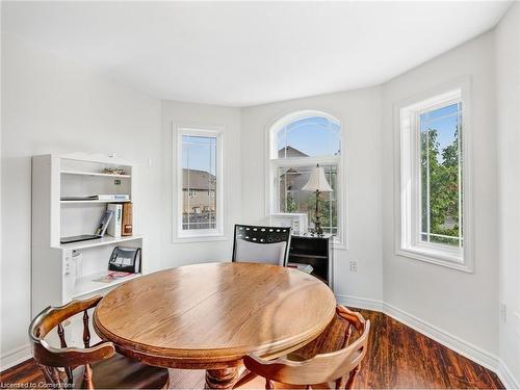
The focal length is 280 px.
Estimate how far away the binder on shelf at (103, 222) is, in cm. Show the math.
Opposite edges: (110, 210), (99, 237)
True size ≈ 27.4 cm
Apparent size = √((110 − 99)² + (237 − 210)²) = 29 px
Distance from the camera = focal length × true size ÷ apparent size = 280 × 27.4 ÷ 29 = 264.6 cm
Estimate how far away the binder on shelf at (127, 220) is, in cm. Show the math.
Opposite edges: (127, 201), (127, 236)
True size ≈ 32.9 cm
Apparent size = 236 − 201 = 35 px
Distance from the camera = focal length × true size ÷ apparent size = 280 × 32.9 ÷ 35 = 263.2 cm
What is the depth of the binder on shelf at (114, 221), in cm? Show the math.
Opposite edges: (114, 203), (114, 237)
True size ≈ 32.2 cm
Apparent size = 237 − 203 = 34 px
Distance from the camera = focal length × true size ÷ apparent size = 280 × 32.2 ÷ 34 = 265.2 cm
